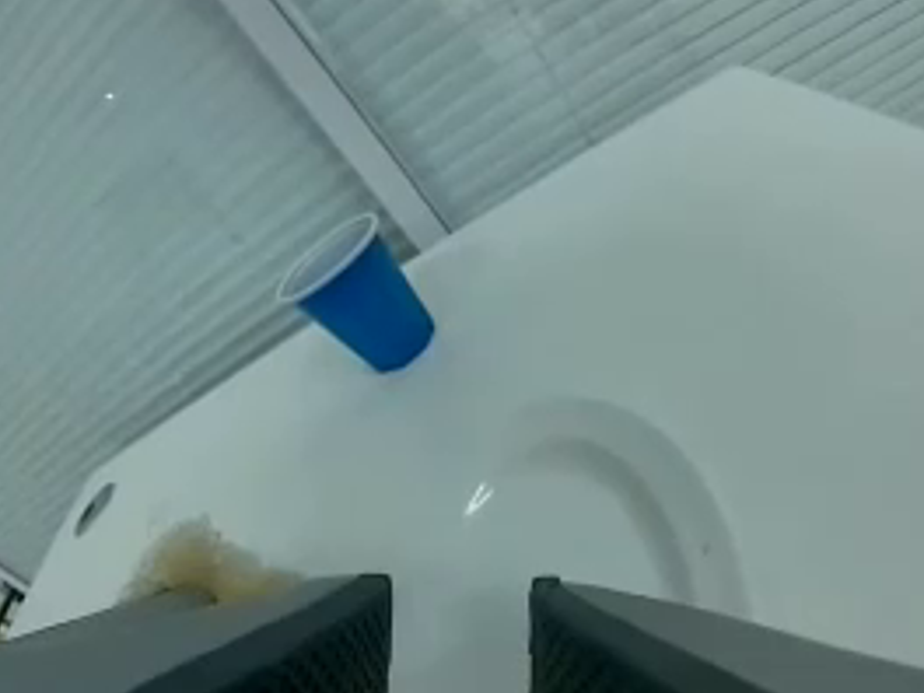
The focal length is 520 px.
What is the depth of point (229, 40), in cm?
38.6
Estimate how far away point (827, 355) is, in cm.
15.8
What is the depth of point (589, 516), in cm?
17.1
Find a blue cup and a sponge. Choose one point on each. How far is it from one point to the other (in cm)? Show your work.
Blue cup: at (369, 302), depth ≈ 28.1 cm
Sponge: at (183, 558), depth ≈ 17.6 cm
Gap across the image ≈ 11.3 cm
Depth gap = 28.1 - 17.6 = 10.5 cm
Total distance = √(gap across the image² + depth gap²) = √(11.3² + 10.5²) = 15.4 cm
